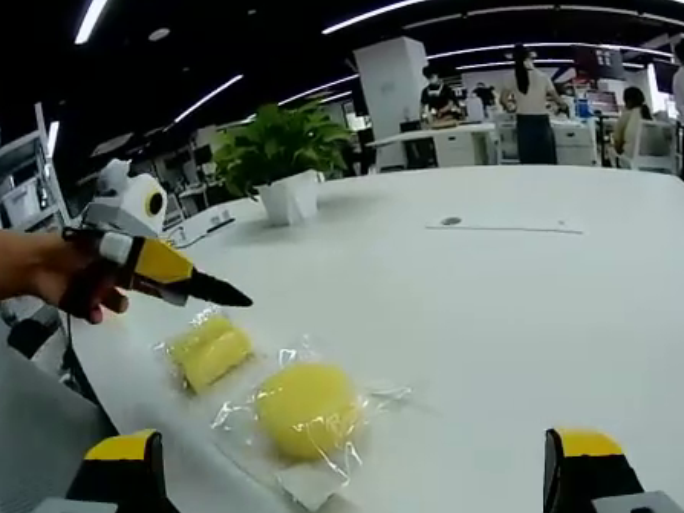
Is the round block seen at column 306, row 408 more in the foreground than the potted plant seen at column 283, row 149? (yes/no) yes
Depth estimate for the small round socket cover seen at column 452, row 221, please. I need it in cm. 58.1 centimeters
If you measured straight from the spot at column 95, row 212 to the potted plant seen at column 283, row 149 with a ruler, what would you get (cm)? 56.3 centimeters
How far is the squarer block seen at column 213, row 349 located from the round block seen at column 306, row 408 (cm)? 16.5 centimeters
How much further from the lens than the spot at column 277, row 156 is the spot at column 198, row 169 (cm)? 454.0 centimeters
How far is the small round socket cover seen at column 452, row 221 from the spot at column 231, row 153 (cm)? 55.3 centimeters
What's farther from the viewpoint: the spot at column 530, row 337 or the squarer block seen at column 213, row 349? the squarer block seen at column 213, row 349
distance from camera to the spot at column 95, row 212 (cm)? 23.7 centimeters
